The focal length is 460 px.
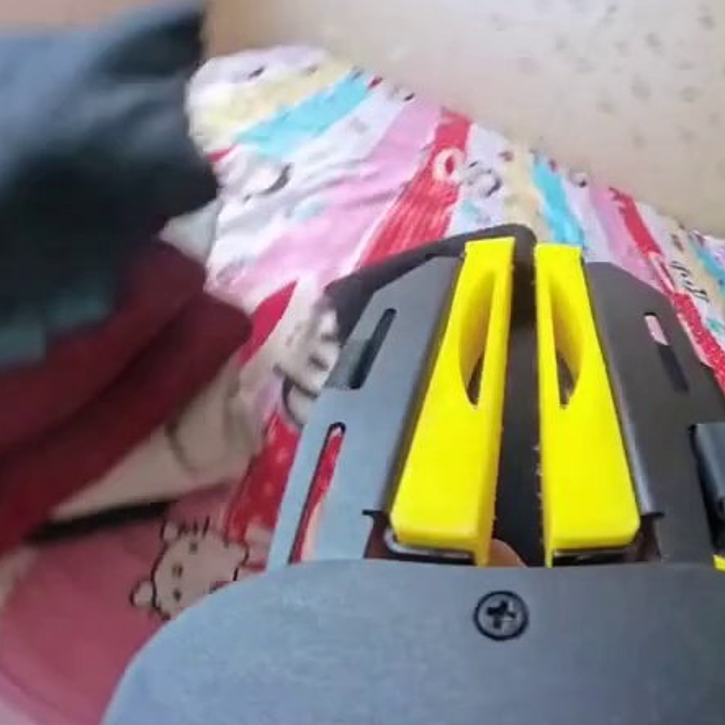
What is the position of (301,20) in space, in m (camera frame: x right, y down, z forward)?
(-0.311, -1.199, 1.422)

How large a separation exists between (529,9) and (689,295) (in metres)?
1.108

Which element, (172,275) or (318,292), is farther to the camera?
(318,292)

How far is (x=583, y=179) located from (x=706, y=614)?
1.738m

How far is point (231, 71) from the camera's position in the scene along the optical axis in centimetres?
107.2

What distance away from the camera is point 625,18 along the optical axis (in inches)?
42.79

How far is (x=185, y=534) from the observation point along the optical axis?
1.204 ft

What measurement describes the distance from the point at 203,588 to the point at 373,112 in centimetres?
126.4

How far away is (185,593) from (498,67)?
1.663 meters

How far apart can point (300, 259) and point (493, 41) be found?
49.15 inches

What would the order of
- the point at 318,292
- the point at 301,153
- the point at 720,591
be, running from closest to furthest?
the point at 720,591
the point at 318,292
the point at 301,153

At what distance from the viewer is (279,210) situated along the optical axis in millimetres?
726

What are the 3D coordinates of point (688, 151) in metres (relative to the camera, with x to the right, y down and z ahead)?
(1.200, -0.774, 1.306)

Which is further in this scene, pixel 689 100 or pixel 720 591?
pixel 689 100

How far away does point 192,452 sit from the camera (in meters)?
0.323

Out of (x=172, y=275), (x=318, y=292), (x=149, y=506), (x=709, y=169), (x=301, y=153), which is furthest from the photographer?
(x=709, y=169)

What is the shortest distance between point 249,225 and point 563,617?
0.690 m

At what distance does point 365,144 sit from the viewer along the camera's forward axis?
1.038 metres

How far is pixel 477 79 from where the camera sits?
139.4 cm

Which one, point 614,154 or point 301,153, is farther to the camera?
point 614,154

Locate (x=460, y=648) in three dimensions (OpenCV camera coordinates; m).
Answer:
(0.009, 0.036, 0.053)

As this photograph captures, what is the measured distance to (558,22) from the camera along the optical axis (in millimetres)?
1175

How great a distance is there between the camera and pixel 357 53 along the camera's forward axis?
1449mm
